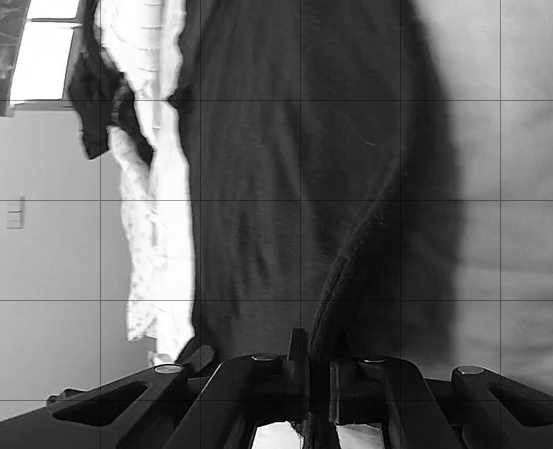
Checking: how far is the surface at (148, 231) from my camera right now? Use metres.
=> 1.13
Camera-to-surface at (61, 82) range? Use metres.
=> 2.29
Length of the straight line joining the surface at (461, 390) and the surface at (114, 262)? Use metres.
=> 2.45
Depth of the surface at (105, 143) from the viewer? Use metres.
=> 1.52
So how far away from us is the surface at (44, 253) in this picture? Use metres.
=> 2.19
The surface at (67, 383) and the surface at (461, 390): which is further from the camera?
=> surface at (67, 383)
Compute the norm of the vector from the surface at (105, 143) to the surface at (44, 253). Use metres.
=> 1.04
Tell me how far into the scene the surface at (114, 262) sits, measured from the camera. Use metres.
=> 2.33
